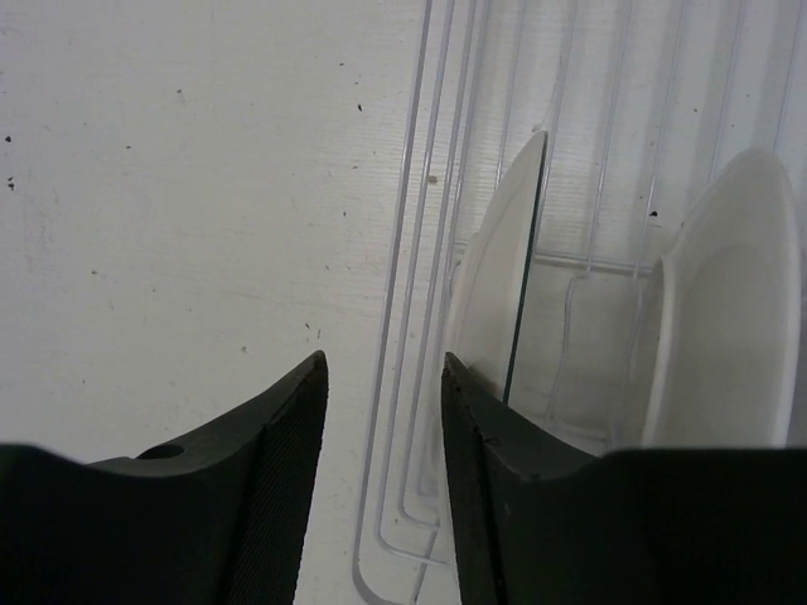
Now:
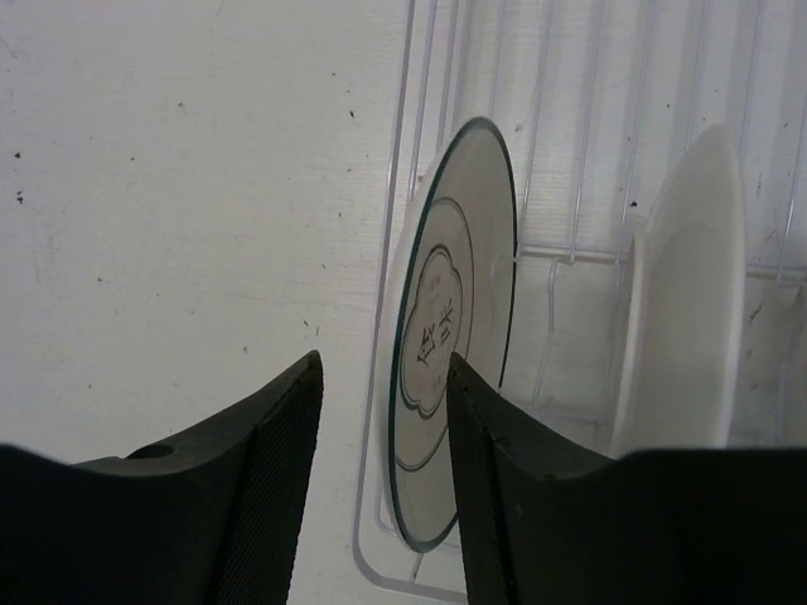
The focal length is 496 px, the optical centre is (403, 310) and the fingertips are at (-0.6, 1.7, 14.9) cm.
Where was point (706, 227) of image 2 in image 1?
[751, 249]
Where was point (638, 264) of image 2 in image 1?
[668, 286]
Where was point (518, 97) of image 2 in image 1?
[537, 95]
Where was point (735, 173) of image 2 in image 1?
[786, 195]
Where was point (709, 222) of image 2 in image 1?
[754, 244]
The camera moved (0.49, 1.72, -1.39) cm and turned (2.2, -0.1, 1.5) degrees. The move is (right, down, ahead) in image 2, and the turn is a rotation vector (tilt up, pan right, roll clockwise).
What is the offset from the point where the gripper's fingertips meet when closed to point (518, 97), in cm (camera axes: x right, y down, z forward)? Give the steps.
In image 1: (537, 95)
Lens distortion: small
Corrected for the turn = (537, 95) rotated by (-2.2, 0.1, -1.5) degrees = (530, 114)
Shift in y = 114 - 97 = 17 px
Pixels from centre = 114 - 310 = -196 px
Depth = (focal length * move down - pixels from centre * move ahead) / shift = (496 * 1.72 - (-196) * (-1.39)) / 17 = (853.12 - 272.44) / 17 = 580.68 / 17 = 34.2 cm
Right of the camera = (x - centre x) * depth / focal length = (518 - 403) * 34.2 / 496 = 7.9 cm
Down from the camera = (y - centre y) * depth / focal length = (97 - 310) * 34.2 / 496 = -14.7 cm
From the fingertips = (right, down, depth) - fingertips = (7.9, -14.7, 34.2) - (-0.6, 1.7, 14.9) = (8.5, -16.4, 19.3) cm
Between the fingers? no
